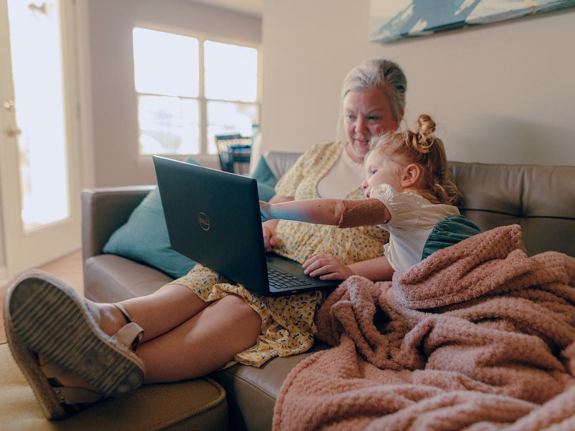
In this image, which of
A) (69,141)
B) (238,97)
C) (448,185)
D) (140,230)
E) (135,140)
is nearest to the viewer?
(448,185)

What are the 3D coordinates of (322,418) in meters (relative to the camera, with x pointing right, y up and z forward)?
(0.06, -0.32, 0.63)

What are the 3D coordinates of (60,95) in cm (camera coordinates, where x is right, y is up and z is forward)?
(-184, 97, 316)

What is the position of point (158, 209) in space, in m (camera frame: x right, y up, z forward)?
(-0.52, 0.02, 1.58)

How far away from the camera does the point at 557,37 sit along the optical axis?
1212mm

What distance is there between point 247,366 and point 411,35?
135 centimetres

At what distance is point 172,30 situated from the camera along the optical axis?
4.67 meters

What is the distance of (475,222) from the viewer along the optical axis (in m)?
1.13

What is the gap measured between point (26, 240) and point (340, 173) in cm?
243

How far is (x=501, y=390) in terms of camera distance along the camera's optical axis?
610 mm

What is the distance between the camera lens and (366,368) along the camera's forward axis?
80 centimetres

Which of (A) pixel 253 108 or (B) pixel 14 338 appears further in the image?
(A) pixel 253 108

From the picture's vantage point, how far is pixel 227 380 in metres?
0.86

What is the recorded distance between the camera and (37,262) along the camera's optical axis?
2858mm

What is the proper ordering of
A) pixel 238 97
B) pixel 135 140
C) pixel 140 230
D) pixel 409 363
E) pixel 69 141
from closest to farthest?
pixel 409 363
pixel 140 230
pixel 69 141
pixel 135 140
pixel 238 97

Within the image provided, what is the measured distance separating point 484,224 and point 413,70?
77 cm

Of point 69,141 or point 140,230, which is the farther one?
point 69,141

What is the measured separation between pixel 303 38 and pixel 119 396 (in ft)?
6.23

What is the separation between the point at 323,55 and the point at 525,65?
95 cm

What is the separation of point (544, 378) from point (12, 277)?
2.91 meters

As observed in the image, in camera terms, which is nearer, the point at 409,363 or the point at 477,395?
the point at 477,395

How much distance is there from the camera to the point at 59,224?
10.2 feet

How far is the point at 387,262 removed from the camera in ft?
3.55
